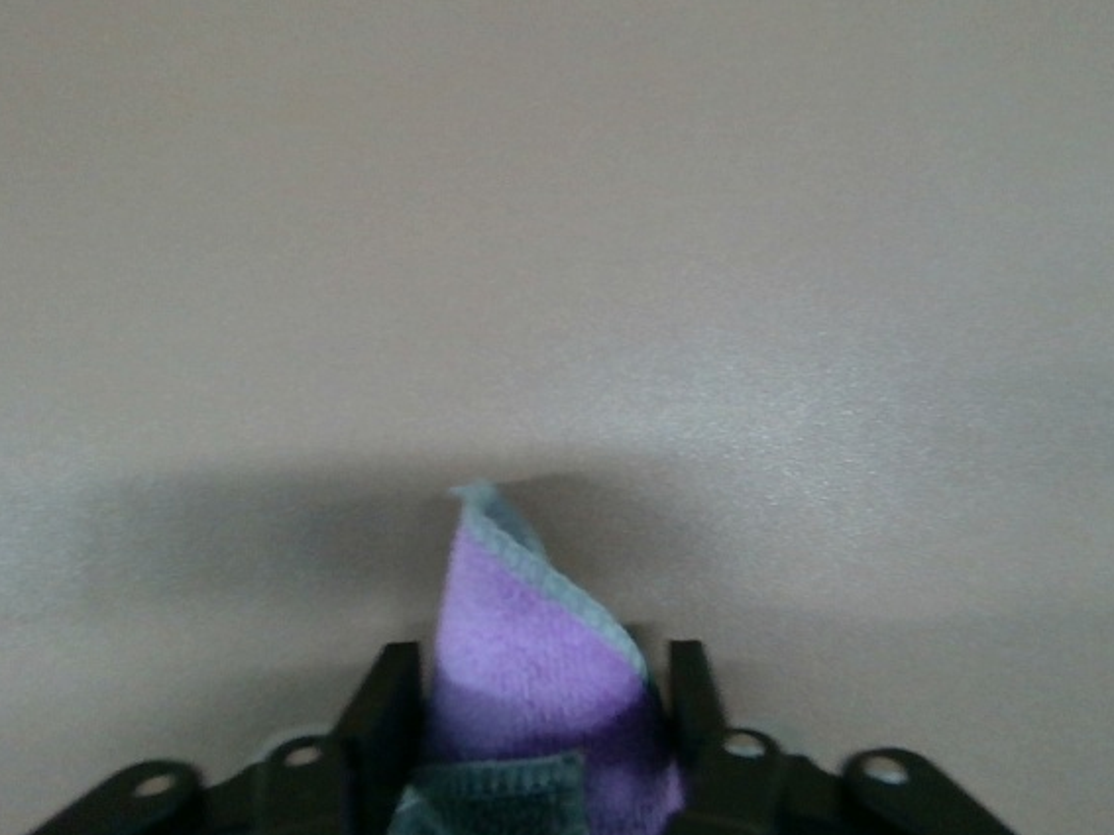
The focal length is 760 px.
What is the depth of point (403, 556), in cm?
18.1
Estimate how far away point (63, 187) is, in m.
0.191
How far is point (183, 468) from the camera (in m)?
0.183
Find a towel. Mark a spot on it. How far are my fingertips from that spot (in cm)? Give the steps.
Where the fingertips would meet: at (546, 672), depth ≈ 16.4 cm
Towel: at (549, 765), depth ≈ 13.9 cm
Ahead = object depth − fingertip depth = 13.9 − 16.4 = -2.5 cm
Right of the fingertips ≈ 0.2 cm
Down from the fingertips ≈ 0.8 cm
Straight-line distance = √(ahead² + right² + down²) = √((-2.5)² + 0.2² + 0.8²) = 2.6 cm
